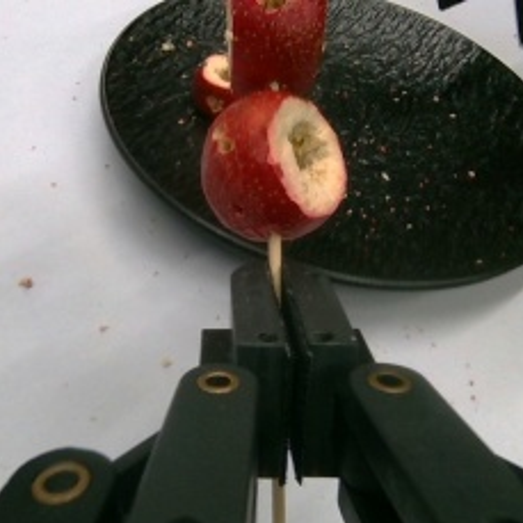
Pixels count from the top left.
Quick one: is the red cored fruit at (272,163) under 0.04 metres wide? Yes.
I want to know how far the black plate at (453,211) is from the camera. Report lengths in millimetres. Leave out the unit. 201
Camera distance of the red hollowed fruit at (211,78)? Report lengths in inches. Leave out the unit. 8.1
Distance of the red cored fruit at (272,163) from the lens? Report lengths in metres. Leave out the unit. 0.079
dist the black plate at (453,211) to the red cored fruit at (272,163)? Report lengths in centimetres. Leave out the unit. 14.9
